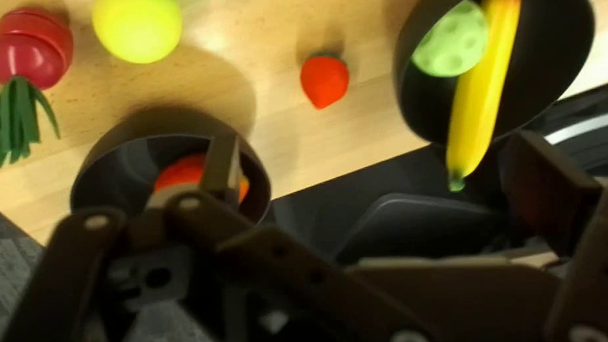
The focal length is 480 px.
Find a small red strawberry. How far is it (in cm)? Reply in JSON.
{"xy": [325, 81], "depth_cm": 40.1}
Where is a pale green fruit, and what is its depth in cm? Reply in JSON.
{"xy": [451, 40], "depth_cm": 35.3}
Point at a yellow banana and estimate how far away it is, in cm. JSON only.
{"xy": [482, 89], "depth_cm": 40.1}
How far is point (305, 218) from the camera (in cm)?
142.4
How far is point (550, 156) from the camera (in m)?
0.139
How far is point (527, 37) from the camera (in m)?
0.437
